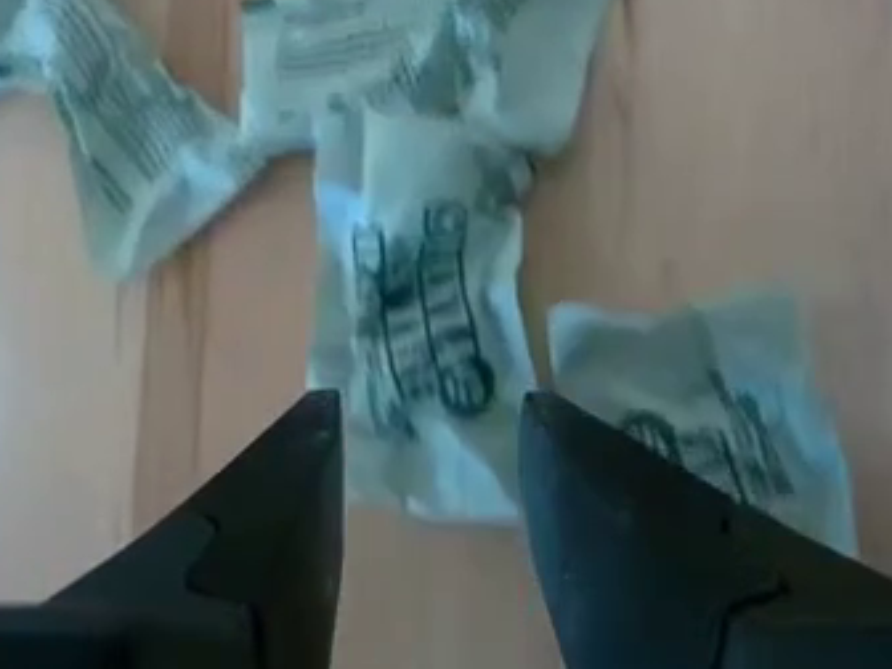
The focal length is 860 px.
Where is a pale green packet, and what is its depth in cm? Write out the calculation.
Pixel: (449, 35)
Edge pixels: (242, 39), (595, 39)
Span in pixels = 595 - 242 = 353 px
Actual span ~ 5.3 cm
Distance = focal length * actual span / span in pixels = 860 * 5.3 / 353 = 12.9 cm
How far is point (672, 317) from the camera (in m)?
0.104
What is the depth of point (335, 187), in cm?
12.3
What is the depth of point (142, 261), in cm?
13.5
